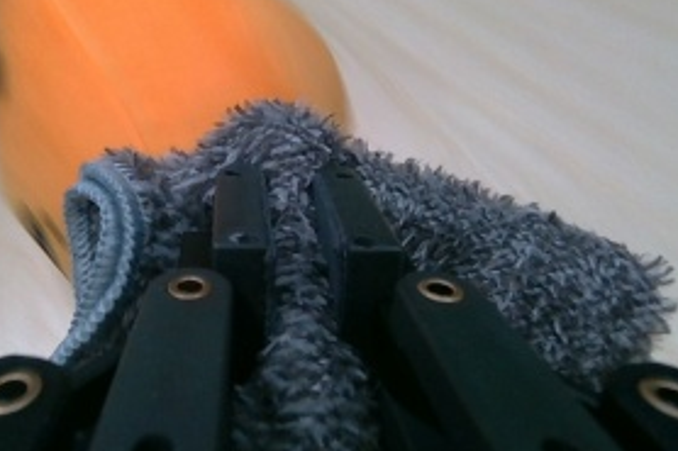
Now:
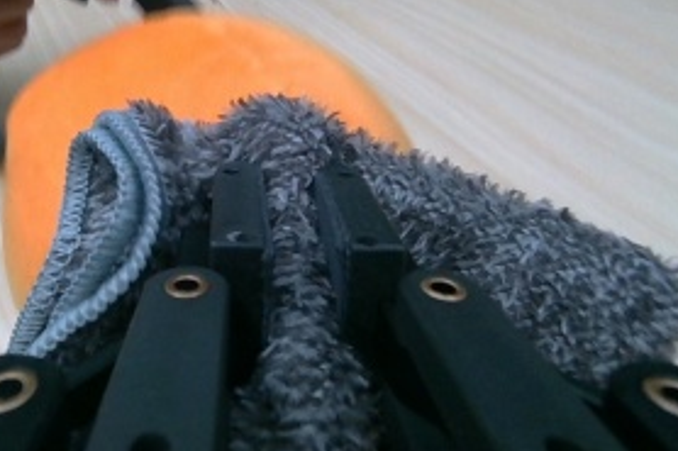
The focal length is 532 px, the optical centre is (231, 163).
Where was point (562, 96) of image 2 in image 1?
[531, 26]
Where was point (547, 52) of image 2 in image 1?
out of view
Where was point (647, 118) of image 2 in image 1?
[609, 42]
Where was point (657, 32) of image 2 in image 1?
out of view
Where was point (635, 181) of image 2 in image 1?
[591, 98]
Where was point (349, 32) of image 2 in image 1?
out of view
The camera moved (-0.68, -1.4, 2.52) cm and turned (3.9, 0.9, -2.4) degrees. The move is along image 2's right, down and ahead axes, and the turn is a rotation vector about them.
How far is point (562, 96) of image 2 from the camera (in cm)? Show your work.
In image 1: (531, 26)
Lens distortion: small
Without the rotation = (531, 26) rotated by (-3.9, -0.9, 2.4) degrees = (521, 77)
Disparity in x = 521 - 562 = -41 px
Pixels from centre = 521 - 231 = 290 px
Depth = (focal length × move right - pixels from centre × move ahead) / disparity = (532 × (-0.68) - 290 × 2.52) / (-41) = (-361.76 - 730.8) / (-41) = -1092.56 / (-41) = 26.6 cm
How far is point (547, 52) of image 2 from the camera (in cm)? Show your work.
In image 1: out of view, so can't triangulate
Depth ≈ 30.5 cm
